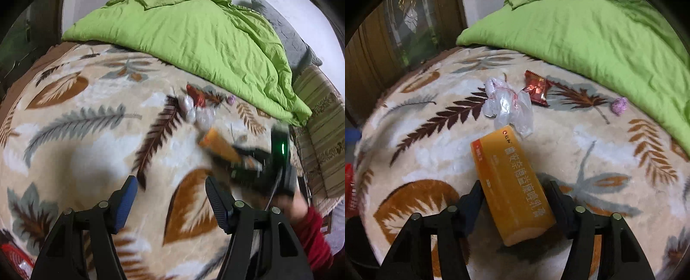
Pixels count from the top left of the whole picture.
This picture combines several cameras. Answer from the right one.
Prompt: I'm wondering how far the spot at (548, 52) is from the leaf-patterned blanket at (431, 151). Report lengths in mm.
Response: 330

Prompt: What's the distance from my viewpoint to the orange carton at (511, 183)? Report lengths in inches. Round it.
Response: 4

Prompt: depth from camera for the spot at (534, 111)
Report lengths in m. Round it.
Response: 0.18

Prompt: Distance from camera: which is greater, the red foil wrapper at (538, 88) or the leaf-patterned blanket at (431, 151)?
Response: red foil wrapper

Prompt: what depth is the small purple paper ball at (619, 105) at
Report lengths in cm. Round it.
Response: 16

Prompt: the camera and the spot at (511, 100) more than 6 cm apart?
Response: yes

